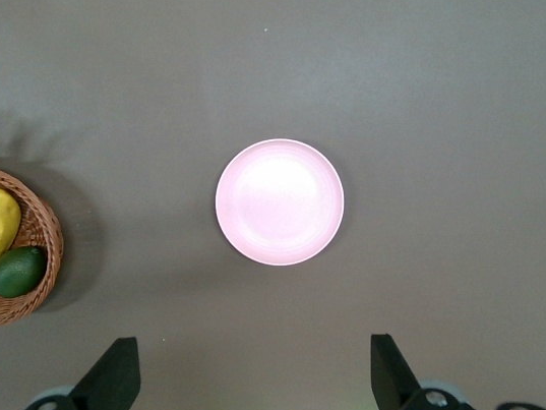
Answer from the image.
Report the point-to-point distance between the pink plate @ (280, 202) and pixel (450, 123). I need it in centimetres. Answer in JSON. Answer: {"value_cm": 29.4}
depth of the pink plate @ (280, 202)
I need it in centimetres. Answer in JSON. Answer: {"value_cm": 61.9}
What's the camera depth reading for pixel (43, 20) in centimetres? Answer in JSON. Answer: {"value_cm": 58.2}
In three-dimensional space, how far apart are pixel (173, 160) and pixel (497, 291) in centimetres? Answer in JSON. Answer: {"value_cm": 57.6}
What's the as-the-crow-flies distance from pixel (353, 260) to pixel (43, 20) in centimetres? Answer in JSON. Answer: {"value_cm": 60.0}
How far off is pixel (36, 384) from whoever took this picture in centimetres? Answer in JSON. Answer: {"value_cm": 68.1}
